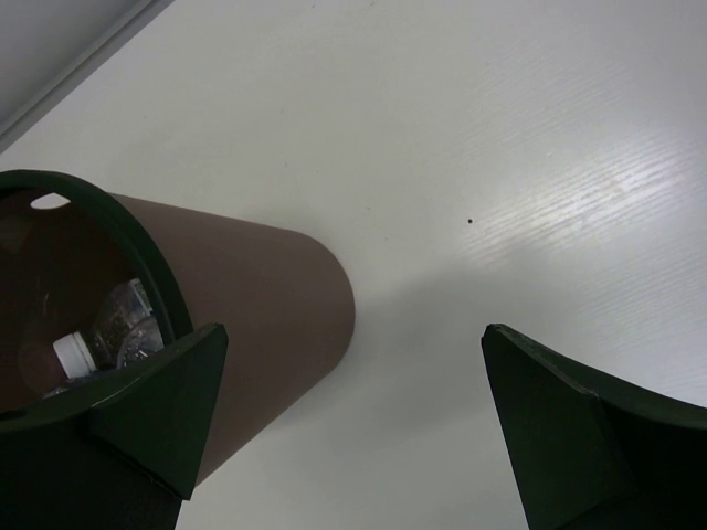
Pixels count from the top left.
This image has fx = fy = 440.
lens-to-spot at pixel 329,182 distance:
41 cm
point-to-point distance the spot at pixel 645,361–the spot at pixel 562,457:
30 cm
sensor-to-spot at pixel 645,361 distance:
33 cm
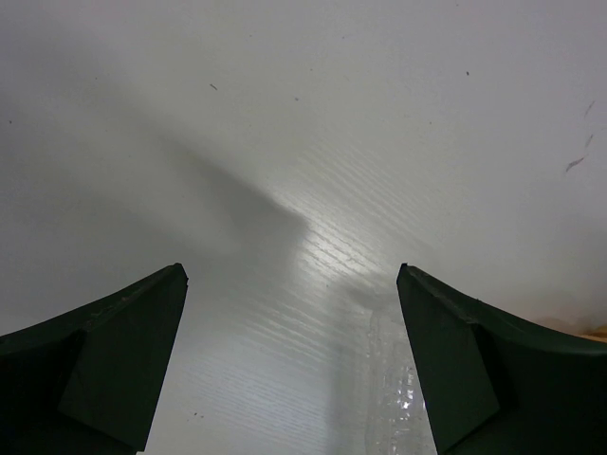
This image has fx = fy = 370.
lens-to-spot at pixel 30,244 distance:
17 cm
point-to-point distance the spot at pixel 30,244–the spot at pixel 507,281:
28 cm
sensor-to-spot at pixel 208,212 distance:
19 cm
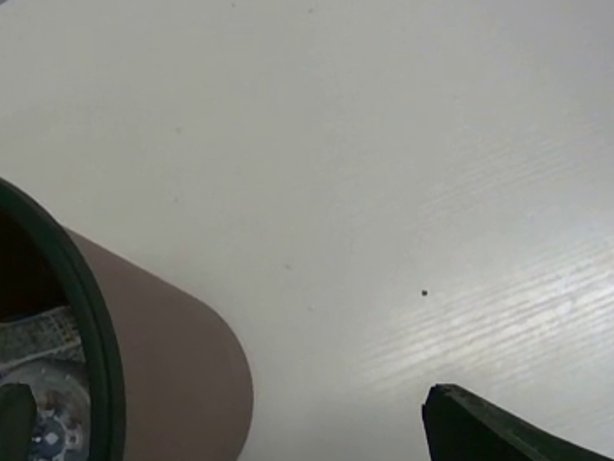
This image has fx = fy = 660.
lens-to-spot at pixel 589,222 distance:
43 cm
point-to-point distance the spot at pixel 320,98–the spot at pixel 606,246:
21 cm
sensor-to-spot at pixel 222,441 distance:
40 cm
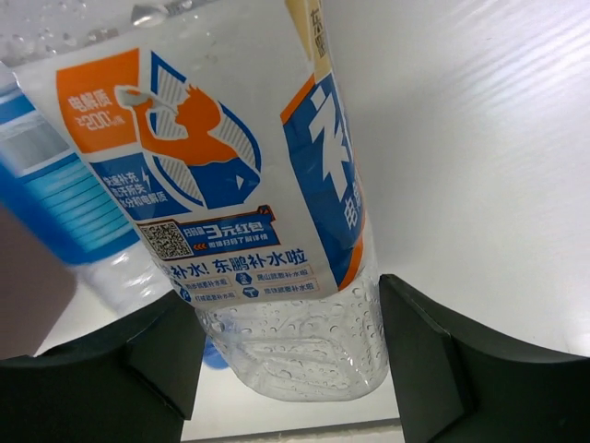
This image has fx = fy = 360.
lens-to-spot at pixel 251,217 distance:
9 cm
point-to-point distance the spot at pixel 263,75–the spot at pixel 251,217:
3 cm
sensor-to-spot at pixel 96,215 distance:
13 cm
